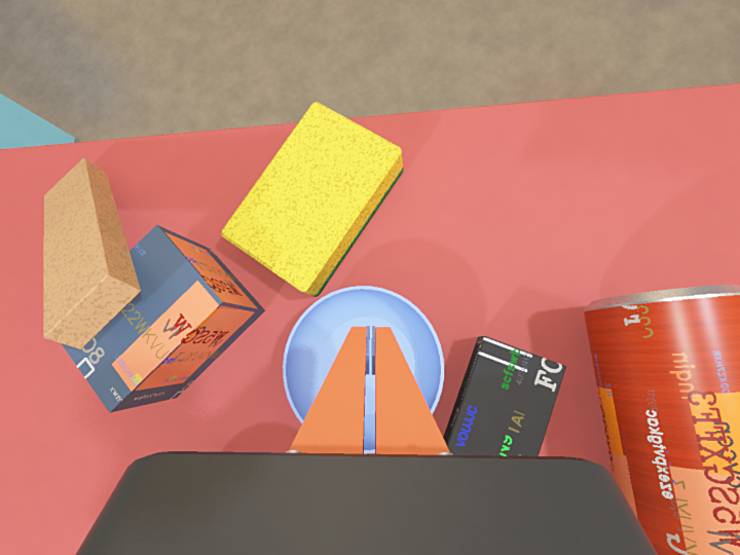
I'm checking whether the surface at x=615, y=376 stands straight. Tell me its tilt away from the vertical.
Roughly 18 degrees
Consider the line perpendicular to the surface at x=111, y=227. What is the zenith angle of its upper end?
Roughly 90 degrees
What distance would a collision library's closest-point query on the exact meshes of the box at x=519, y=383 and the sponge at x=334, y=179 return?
Roughly 0.097m
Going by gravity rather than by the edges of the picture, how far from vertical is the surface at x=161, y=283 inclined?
Roughly 90 degrees
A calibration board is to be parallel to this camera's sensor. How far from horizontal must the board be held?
Roughly 13 degrees
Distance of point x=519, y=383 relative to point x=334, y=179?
Roughly 0.155m
